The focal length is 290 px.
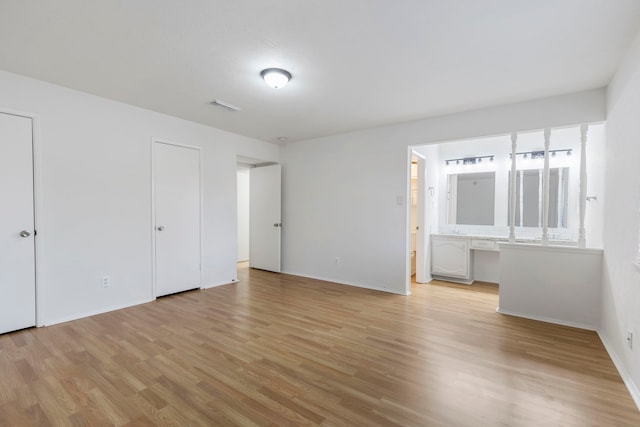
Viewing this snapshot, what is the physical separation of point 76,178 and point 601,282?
5628mm

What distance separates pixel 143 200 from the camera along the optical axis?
3.77 m

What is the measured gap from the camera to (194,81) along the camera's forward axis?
116 inches

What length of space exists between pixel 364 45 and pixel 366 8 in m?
0.42

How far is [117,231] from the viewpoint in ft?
11.6

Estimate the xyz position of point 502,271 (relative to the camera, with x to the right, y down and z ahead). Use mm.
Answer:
(2199, 699, 3547)

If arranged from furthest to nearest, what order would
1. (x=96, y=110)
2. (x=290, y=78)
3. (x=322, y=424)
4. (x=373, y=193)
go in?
1. (x=373, y=193)
2. (x=96, y=110)
3. (x=290, y=78)
4. (x=322, y=424)

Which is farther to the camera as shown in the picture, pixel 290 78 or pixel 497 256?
pixel 497 256

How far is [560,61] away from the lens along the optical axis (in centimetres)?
249

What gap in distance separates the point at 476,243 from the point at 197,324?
437cm

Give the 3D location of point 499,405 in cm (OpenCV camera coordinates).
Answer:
(112, 120, 184)

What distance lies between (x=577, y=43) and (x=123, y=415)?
399cm

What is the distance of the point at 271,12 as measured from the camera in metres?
1.90

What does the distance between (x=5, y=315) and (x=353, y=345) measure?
3.31m

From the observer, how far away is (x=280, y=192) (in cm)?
563

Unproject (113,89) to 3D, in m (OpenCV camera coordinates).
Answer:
(-2.21, -1.33, 3.15)

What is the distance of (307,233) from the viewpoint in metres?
5.40

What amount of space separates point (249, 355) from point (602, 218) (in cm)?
376

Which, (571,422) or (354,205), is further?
(354,205)

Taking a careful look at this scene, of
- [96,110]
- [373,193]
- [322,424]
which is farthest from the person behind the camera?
[373,193]

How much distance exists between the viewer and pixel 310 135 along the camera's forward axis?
16.6 feet

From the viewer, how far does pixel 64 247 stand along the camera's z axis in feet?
10.3

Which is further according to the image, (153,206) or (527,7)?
(153,206)
